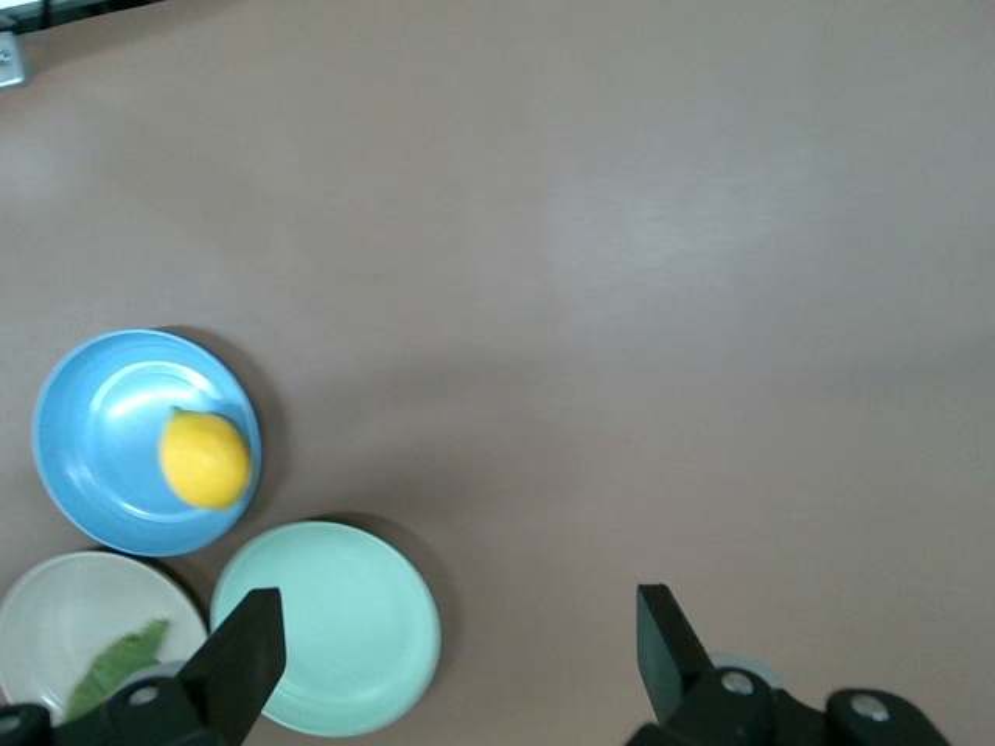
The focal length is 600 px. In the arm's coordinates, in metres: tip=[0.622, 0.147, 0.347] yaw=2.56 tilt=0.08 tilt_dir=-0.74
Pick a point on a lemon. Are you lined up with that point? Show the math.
Lemon: pixel (204, 460)
Spot straight below the gripper: (518, 403)
Error right in the picture ~ -0.243 m
Error up in the picture ~ -0.034 m
Picture right, in the arm's axes = (cos(yaw), sin(yaw)) = (cos(2.56), sin(2.56)) = (-0.836, 0.549)
Picture up, in the arm's axes = (-sin(yaw), cos(yaw)) = (-0.549, -0.836)
Move = error right * picture right + error up * picture up = -0.243 * (-0.836, 0.549) + (-0.034) * (-0.549, -0.836) = (0.222, -0.105) m
Target = tip + move = (0.622, 0.147) + (0.222, -0.105) = (0.844, 0.042) m
Length of the move = sqrt(0.222**2 + (-0.105)**2) = 0.246 m
Lined up (within 0.02 m)? 0.246 >= 0.02, so no
